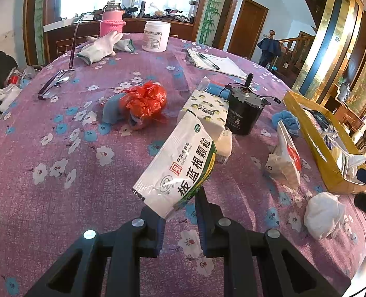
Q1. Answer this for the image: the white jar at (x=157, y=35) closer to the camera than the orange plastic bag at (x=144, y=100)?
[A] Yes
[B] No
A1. [B] No

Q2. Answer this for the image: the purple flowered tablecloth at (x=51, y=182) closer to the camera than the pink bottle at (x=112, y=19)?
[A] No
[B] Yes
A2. [B] Yes

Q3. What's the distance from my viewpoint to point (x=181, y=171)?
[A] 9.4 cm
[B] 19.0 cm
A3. [A] 9.4 cm

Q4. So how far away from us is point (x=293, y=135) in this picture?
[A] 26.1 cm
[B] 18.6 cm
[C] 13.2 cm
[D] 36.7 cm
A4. [A] 26.1 cm

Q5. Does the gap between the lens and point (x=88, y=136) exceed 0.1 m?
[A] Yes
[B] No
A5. [A] Yes

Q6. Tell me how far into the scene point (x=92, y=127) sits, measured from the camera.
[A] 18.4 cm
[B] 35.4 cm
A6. [A] 18.4 cm

